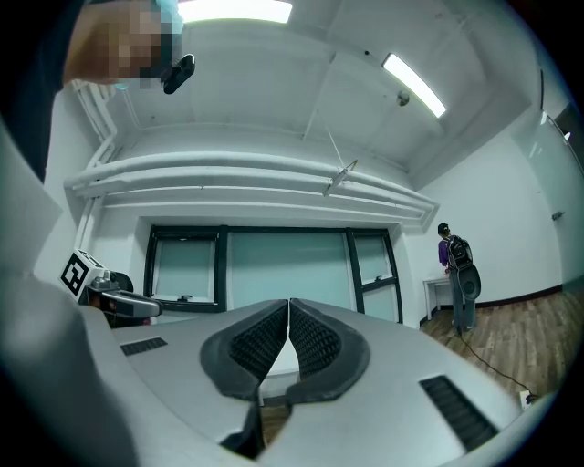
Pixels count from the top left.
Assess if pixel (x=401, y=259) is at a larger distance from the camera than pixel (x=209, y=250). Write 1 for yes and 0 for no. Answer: 1
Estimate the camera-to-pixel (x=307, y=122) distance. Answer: 184cm
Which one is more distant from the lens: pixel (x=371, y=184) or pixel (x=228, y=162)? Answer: Pixel (x=371, y=184)
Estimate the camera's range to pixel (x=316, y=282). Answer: 172cm
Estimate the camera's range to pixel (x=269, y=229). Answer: 175cm
